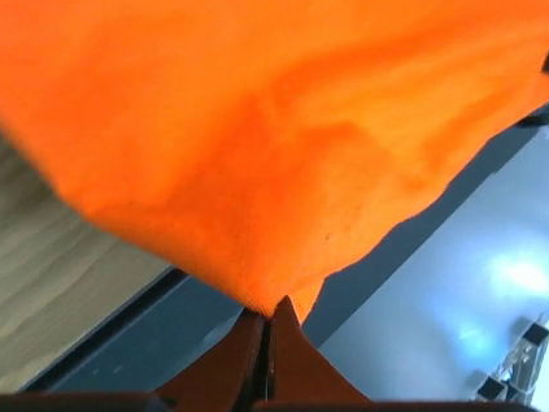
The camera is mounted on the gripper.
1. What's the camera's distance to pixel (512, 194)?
roughly 44.2 cm
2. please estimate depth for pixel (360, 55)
roughly 18.9 cm
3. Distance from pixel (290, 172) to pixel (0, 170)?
roughly 8.8 cm
